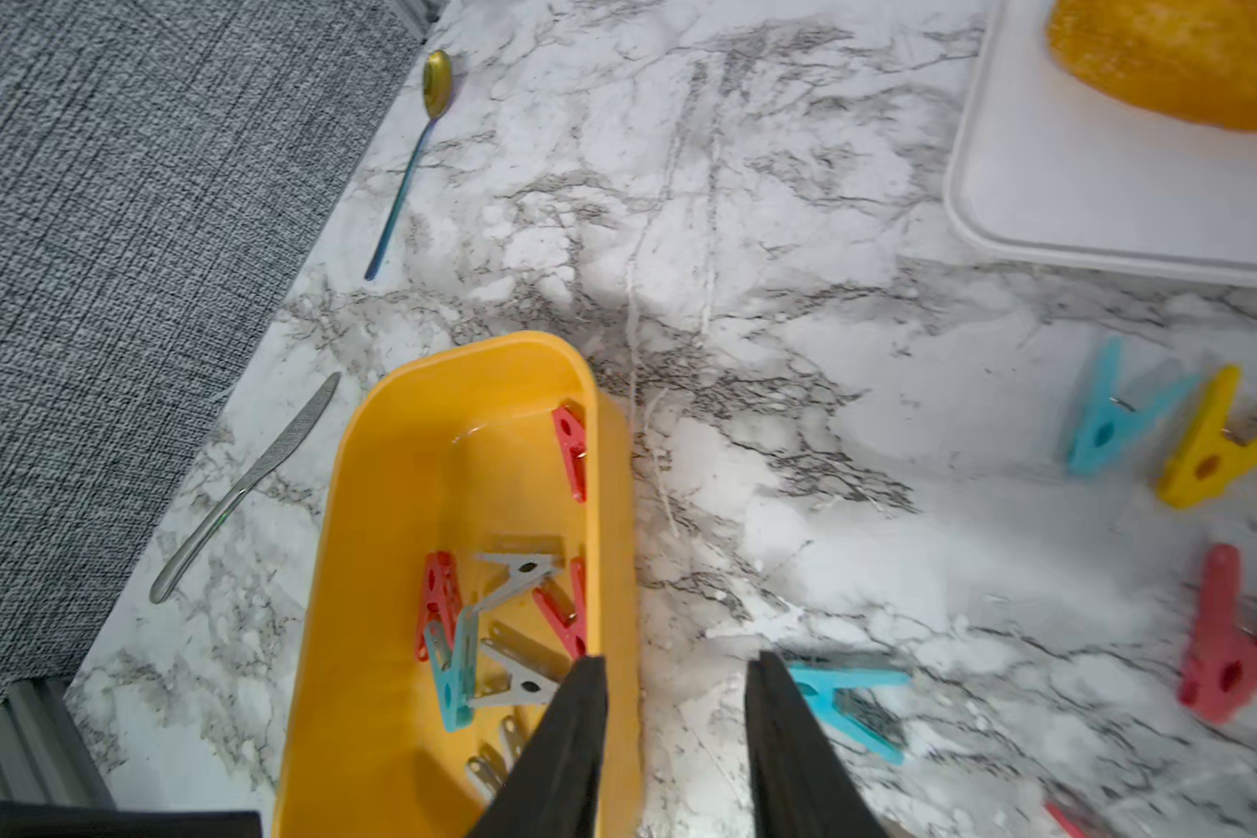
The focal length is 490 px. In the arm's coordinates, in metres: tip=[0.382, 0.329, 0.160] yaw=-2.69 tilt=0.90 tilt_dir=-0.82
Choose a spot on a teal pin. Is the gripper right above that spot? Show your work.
Teal pin: pixel (826, 687)
Going straight down, the gripper lands at: (786, 648)
Offset right in the picture ~ 0.017 m
Offset up in the picture ~ -0.011 m
Picture right, in the arm's axes = (cos(yaw), sin(yaw)) = (cos(-2.69), sin(-2.69)) = (-0.900, -0.436)
Picture up, in the arm's axes = (-sin(yaw), cos(yaw)) = (0.436, -0.900)
Move = offset right * picture right + offset up * picture up = 0.017 * (-0.900, -0.436) + (-0.011) * (0.436, -0.900) = (-0.020, 0.002) m
Goal = tip + move = (0.382, 0.329) + (-0.020, 0.002) = (0.362, 0.331) m
Length of the move = sqrt((-0.020)**2 + 0.002**2) = 0.02010 m
Lined up (within 0.02 m)? 0.02010 >= 0.02, so no
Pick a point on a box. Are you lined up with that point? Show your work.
Box: pixel (417, 440)
Going straight down, the gripper lands at: (786, 648)
Offset right in the picture ~ -0.211 m
Offset up in the picture ~ 0.105 m
Picture right, in the arm's axes = (cos(yaw), sin(yaw)) = (cos(-2.69), sin(-2.69)) = (-0.900, -0.436)
Picture up, in the arm's axes = (-sin(yaw), cos(yaw)) = (0.436, -0.900)
Move = offset right * picture right + offset up * picture up = -0.211 * (-0.900, -0.436) + 0.105 * (0.436, -0.900) = (0.236, -0.003) m
Goal = tip + move = (0.382, 0.329) + (0.236, -0.003) = (0.618, 0.326) m
Length of the move = sqrt(0.236**2 + (-0.003)**2) = 0.236 m
Lined up (within 0.02 m)? 0.236 >= 0.02, so no
